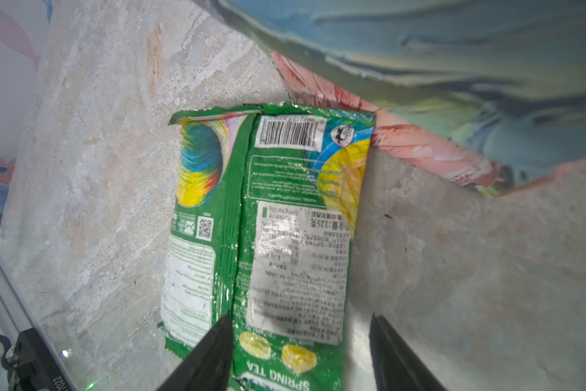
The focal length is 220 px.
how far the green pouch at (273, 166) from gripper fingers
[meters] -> 0.070m
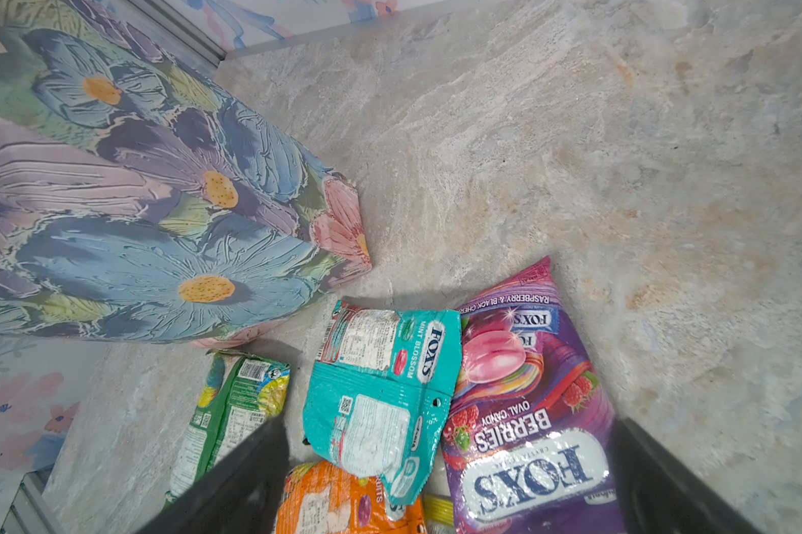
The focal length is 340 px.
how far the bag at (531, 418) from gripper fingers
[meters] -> 0.153m
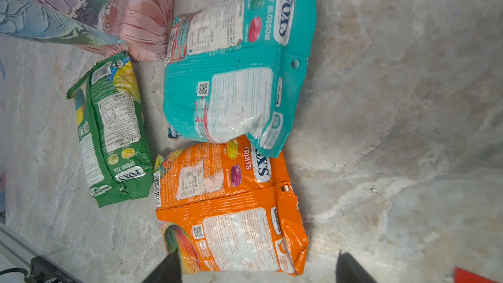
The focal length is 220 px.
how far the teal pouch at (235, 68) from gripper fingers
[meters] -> 0.129m
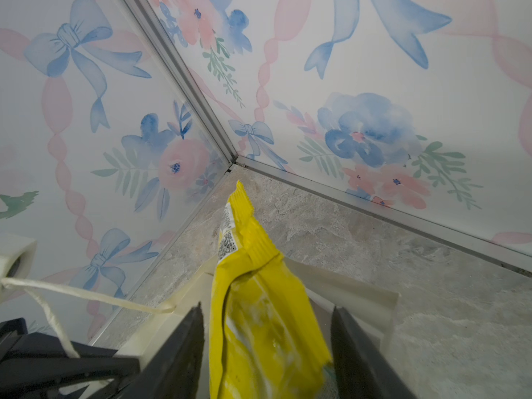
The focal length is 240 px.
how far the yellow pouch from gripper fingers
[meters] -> 0.010m
